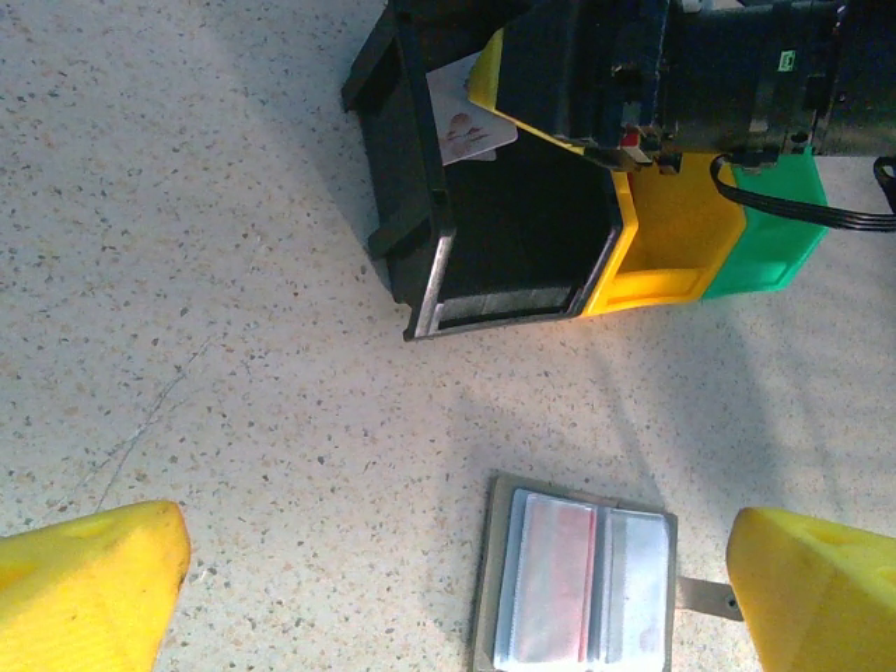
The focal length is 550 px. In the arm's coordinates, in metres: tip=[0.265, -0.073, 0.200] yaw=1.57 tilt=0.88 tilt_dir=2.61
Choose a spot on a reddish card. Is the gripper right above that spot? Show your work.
Reddish card: at (553, 580)
Going straight down, the gripper lands at: (244, 496)
Gap right in the image ≈ 0.173 m
Gap up in the image ≈ -0.049 m
Image right, in the arm's axes = (cos(yaw), sin(yaw)) = (cos(1.57), sin(1.57)) = (0.001, 1.000)
Image up, in the arm's axes = (-sin(yaw), cos(yaw)) = (-1.000, 0.001)
Move = gap right * image right + gap up * image up = 0.173 * (0.001, 1.000) + (-0.049) * (-1.000, 0.001) = (0.049, 0.173) m
New position = tip + move = (0.265, -0.073) + (0.049, 0.173) = (0.314, 0.100) m
Distance to move = sqrt(0.049^2 + 0.173^2) = 0.180 m
Lined up (within 0.02 m)? 0.180 >= 0.02, so no
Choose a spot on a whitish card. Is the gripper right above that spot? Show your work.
Whitish card: at (464, 125)
Going straight down, the gripper lands at: (244, 496)
Gap right in the image ≈ 0.087 m
Gap up in the image ≈ 0.196 m
Image right, in the arm's axes = (cos(yaw), sin(yaw)) = (cos(1.57), sin(1.57)) = (0.001, 1.000)
Image up, in the arm's axes = (-sin(yaw), cos(yaw)) = (-1.000, 0.001)
Move = gap right * image right + gap up * image up = 0.087 * (0.001, 1.000) + 0.196 * (-1.000, 0.001) = (-0.196, 0.087) m
New position = tip + move = (0.265, -0.073) + (-0.196, 0.087) = (0.069, 0.014) m
Distance to move = sqrt((-0.196)^2 + 0.087^2) = 0.214 m
Lined up (within 0.02 m)? 0.214 >= 0.02, so no
